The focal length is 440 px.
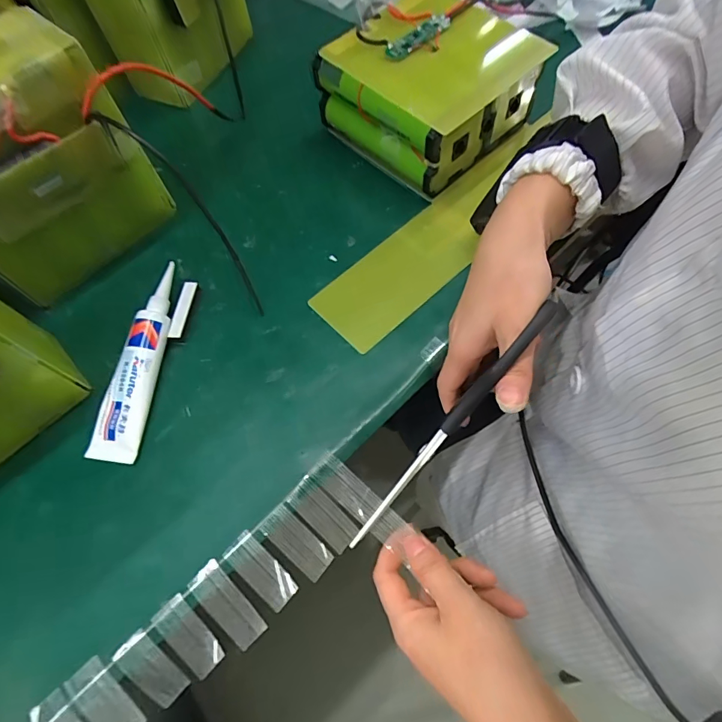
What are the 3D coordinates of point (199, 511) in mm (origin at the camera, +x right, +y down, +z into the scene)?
(-104, 97, 286)

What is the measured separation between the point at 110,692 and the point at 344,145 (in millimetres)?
438

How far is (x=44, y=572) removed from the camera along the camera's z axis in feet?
0.91

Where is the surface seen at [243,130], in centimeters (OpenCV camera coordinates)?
(-12.1, -23.8, 45.7)

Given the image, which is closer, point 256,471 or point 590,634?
point 256,471

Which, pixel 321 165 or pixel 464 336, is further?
pixel 321 165

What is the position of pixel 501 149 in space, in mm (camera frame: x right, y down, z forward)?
(131, -197, 412)

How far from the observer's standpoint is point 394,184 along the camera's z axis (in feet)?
1.31

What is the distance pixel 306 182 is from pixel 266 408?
0.729 ft

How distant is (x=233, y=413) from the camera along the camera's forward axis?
1.023 feet

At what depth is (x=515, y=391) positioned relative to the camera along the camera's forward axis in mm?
242

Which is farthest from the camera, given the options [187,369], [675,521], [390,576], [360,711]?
[360,711]

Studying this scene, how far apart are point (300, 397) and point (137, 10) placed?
35.3cm

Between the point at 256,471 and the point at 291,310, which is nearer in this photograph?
the point at 256,471

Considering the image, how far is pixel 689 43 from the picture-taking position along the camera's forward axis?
0.27m

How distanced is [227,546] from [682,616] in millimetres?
248

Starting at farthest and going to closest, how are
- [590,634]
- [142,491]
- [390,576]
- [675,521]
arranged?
[590,634] > [142,491] > [390,576] > [675,521]

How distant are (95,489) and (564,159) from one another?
1.182ft

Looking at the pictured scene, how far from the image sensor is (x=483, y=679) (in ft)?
0.66

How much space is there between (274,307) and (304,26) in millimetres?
389

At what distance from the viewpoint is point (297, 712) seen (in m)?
0.79

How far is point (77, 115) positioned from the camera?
11.52 inches

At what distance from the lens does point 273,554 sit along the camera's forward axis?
274 millimetres
